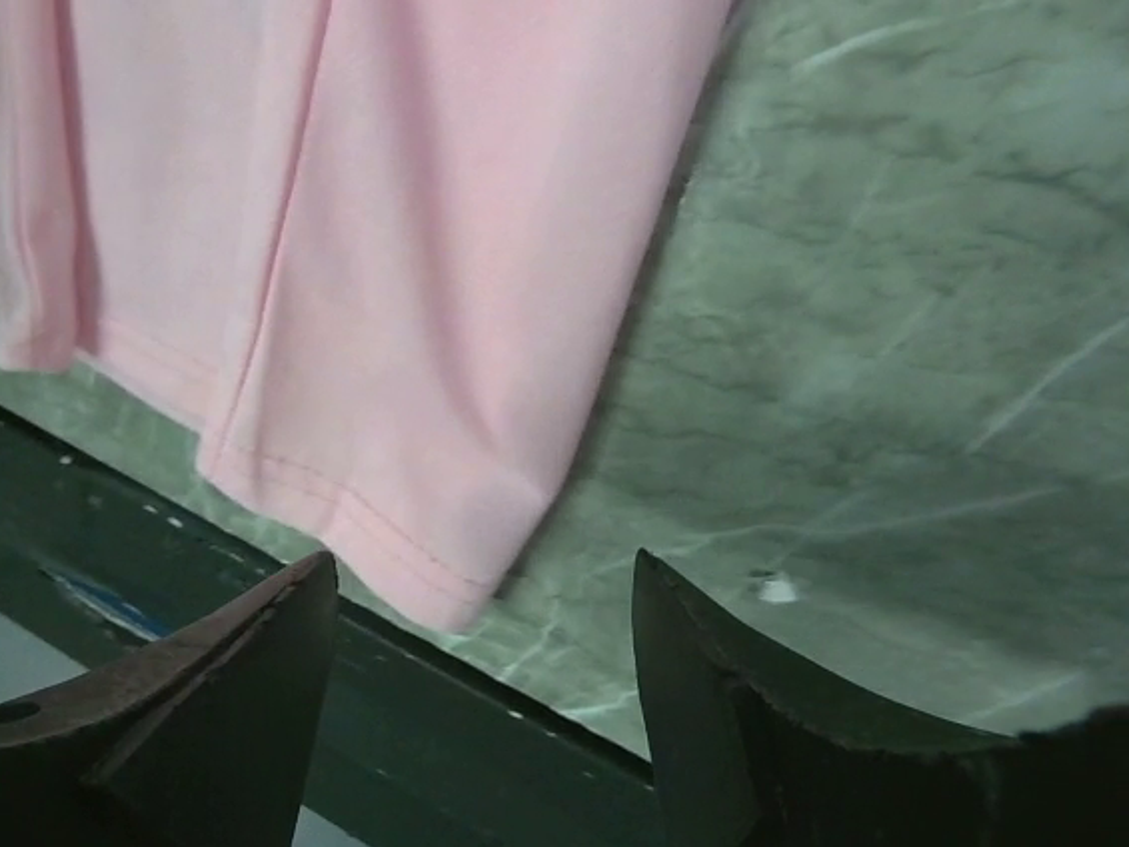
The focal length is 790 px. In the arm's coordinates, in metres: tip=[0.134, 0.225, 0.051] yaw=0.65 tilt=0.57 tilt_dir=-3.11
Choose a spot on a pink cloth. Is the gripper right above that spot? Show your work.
Pink cloth: at (340, 228)
Going straight down, the gripper lands at: (561, 484)
Gap right in the image ≈ -0.057 m
Gap up in the image ≈ 0.049 m
Image right, in the arm's axes = (cos(yaw), sin(yaw)) = (cos(0.65), sin(0.65)) = (0.796, 0.605)
Image up, in the arm's axes = (-sin(yaw), cos(yaw)) = (-0.605, 0.796)
Move = gap right × image right + gap up × image up = -0.057 × (0.796, 0.605) + 0.049 × (-0.605, 0.796) = (-0.075, 0.005) m
Target = tip + move = (0.134, 0.225) + (-0.075, 0.005) = (0.059, 0.230) m
Length of the move = √((-0.075)² + 0.005²) = 0.075 m
Lined up (within 0.02 m)? 0.075 ≥ 0.02, so no
